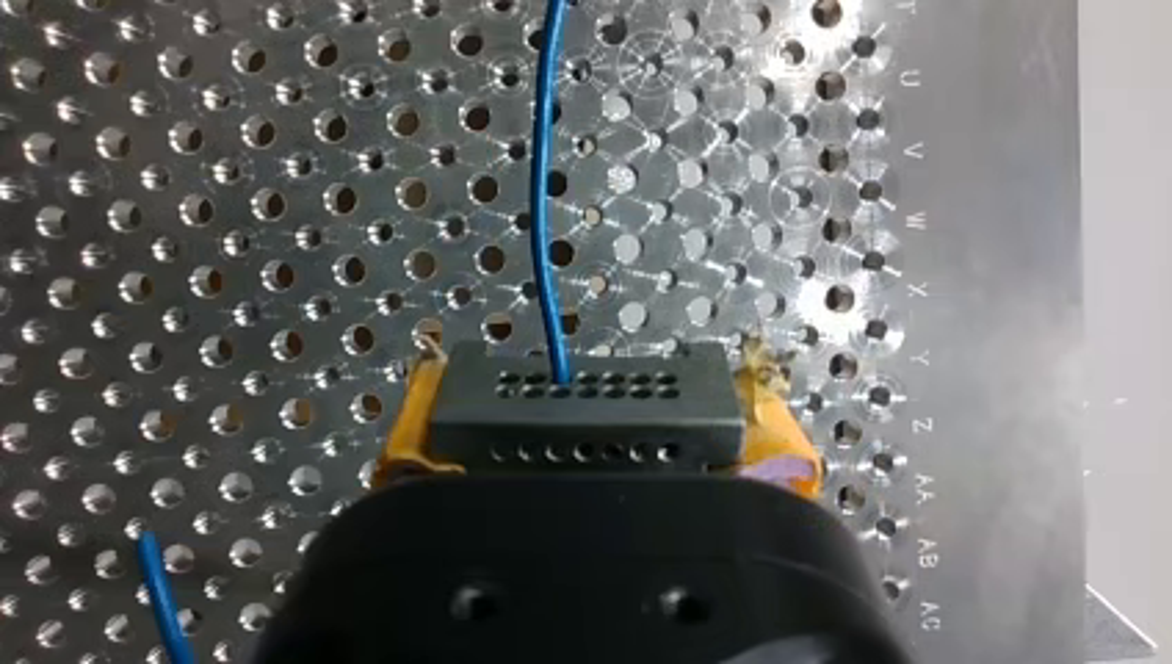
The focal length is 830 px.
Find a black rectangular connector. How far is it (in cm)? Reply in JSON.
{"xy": [645, 413], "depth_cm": 11.0}
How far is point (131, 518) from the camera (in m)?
0.244
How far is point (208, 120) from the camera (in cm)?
23.1
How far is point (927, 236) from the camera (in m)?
0.243
